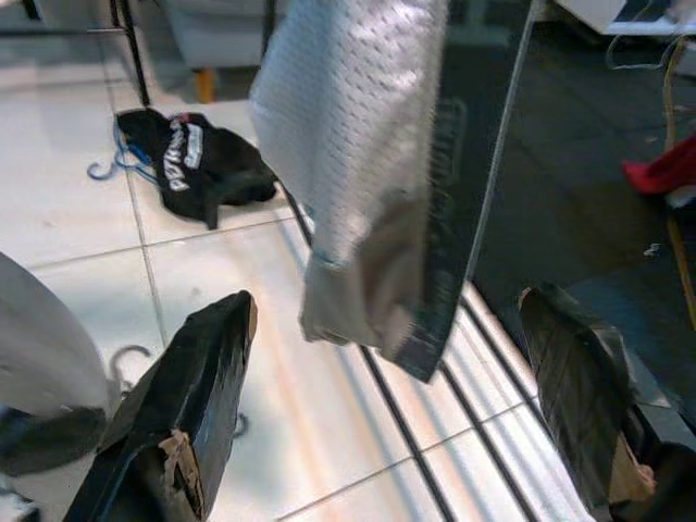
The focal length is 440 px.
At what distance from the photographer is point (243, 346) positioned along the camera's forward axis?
0.315 ft

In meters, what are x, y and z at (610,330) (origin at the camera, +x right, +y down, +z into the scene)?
(0.048, 0.014, 0.080)

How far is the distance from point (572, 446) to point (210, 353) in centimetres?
6.8

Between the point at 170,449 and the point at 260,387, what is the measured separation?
2.373ft

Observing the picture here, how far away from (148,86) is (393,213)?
1221 millimetres

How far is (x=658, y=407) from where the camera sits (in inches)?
2.54

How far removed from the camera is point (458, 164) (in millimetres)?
171

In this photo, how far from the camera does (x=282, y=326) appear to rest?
0.82 meters

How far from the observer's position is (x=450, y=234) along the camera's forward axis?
18.9 cm

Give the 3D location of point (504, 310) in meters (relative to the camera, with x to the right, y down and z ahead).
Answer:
(0.326, 0.113, 0.920)

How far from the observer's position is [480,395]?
810 mm

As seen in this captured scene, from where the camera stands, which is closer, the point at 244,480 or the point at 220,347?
the point at 220,347

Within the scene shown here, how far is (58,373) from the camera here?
330mm

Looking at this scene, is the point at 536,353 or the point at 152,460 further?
the point at 536,353

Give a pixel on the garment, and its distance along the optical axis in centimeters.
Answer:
(371, 162), 17.2 centimeters

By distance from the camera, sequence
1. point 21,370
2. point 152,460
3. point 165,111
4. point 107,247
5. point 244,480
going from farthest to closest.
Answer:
point 165,111 → point 107,247 → point 244,480 → point 21,370 → point 152,460

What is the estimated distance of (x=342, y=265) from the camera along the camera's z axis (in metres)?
0.19

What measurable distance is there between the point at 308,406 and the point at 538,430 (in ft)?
1.38
